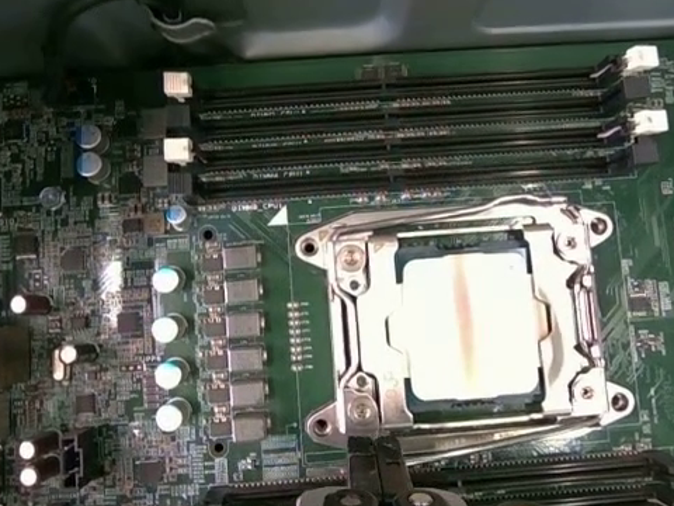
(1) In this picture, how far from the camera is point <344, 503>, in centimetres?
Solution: About 11.0 centimetres
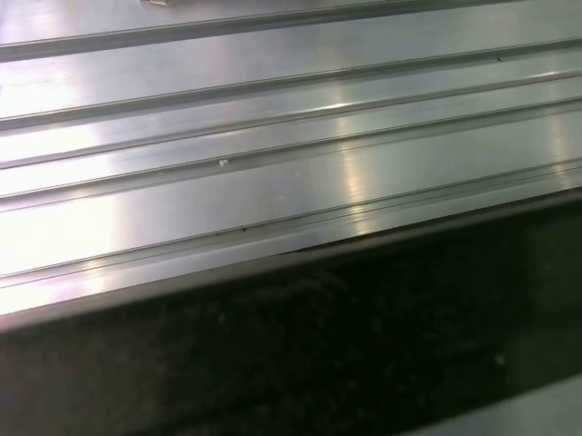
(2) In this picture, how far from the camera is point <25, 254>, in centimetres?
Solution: About 19.1 centimetres
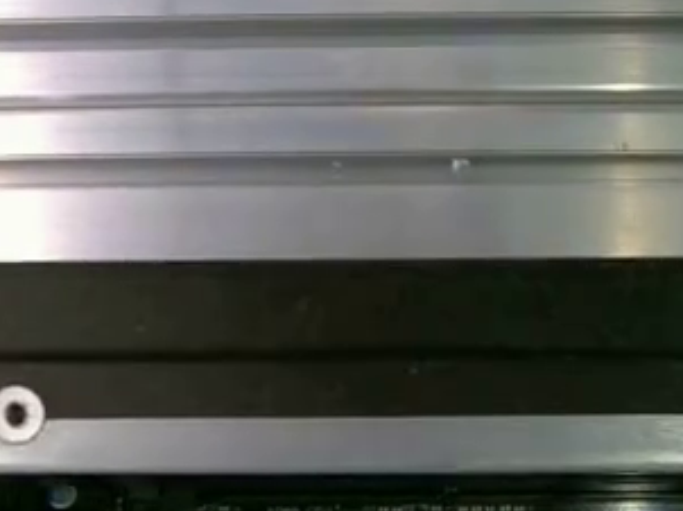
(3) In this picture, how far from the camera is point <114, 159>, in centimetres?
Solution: About 26.2 centimetres
